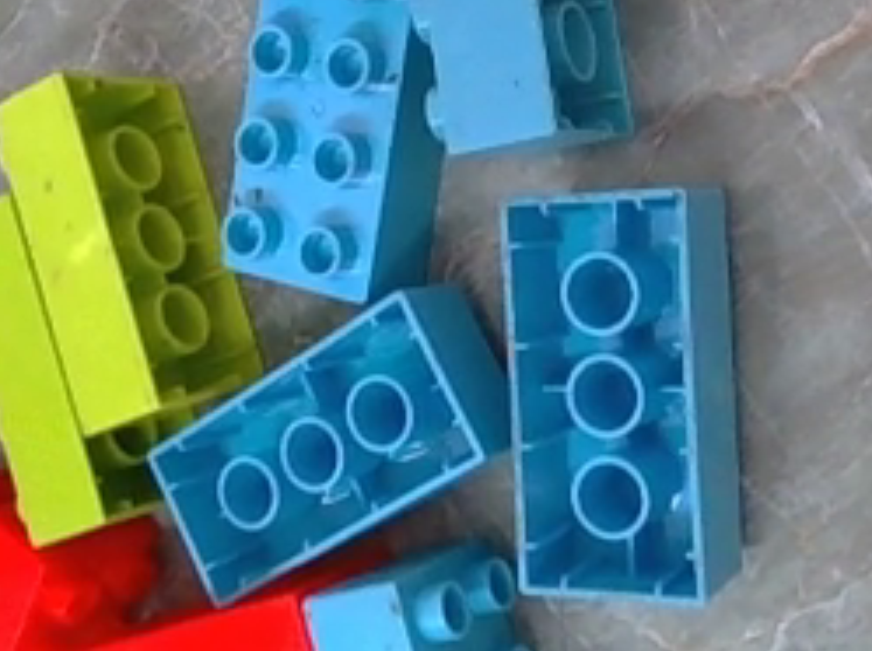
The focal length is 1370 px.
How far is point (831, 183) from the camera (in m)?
0.220
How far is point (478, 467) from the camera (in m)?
0.223
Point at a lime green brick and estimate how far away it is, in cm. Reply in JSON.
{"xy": [92, 148], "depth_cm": 24.7}
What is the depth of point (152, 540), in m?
0.278
